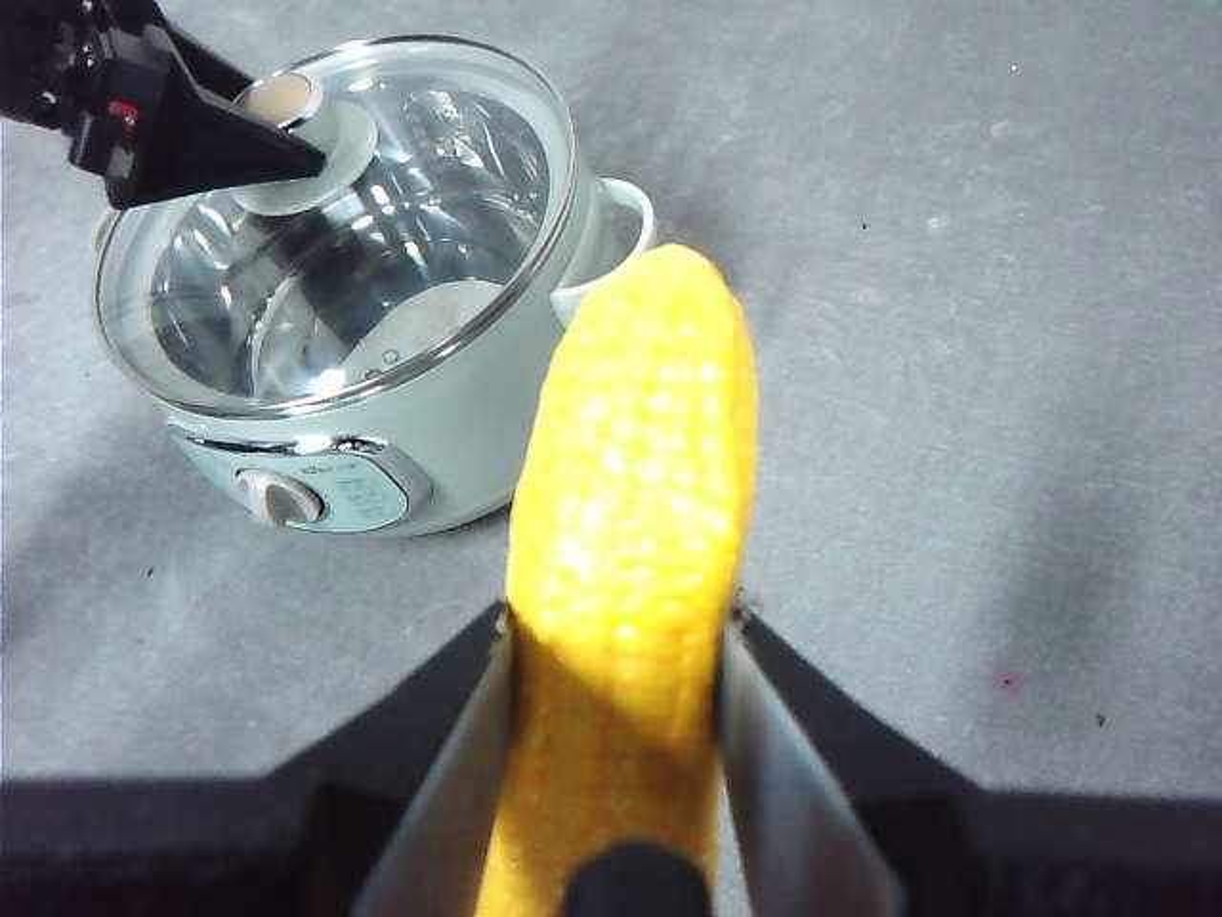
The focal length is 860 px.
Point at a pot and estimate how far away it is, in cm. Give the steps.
Position in the image: (480, 409)
Edge pixels: (192, 458), (574, 132)
Size in the image = sqrt((574 - 192)^2 + (458 - 132)^2) = 502 px
Real size: about 23.0 cm
Depth = focal length * real size / size in the image = 860 * 23.0 / 502 = 39.4 cm
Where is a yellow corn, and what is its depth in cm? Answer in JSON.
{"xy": [640, 518], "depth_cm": 11.4}
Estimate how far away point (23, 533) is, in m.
0.526
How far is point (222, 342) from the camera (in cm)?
46.0
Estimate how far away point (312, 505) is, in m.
0.393
